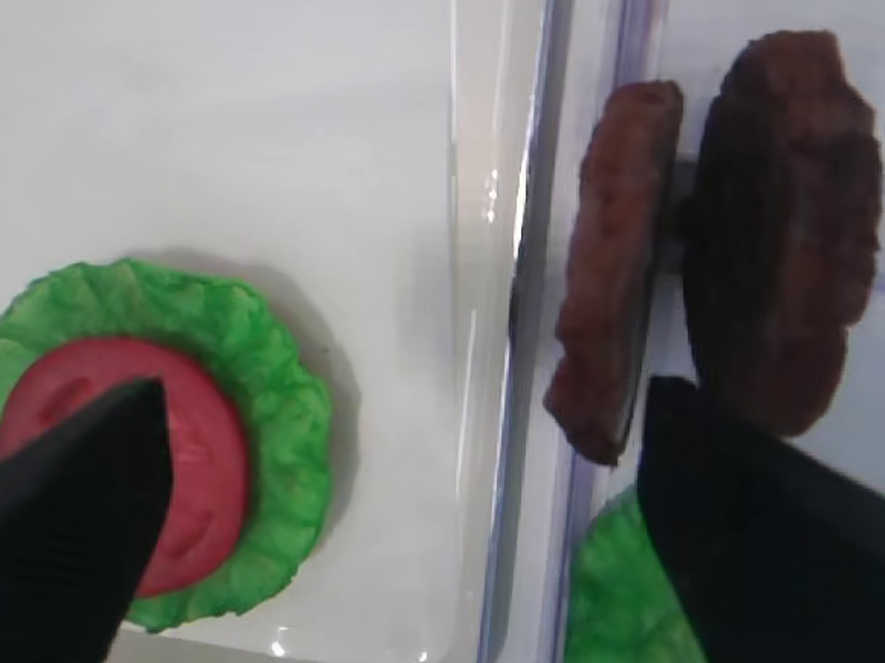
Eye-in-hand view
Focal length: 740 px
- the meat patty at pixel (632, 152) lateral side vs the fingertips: right
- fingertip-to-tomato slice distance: 5 in
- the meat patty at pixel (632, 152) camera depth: 6 in
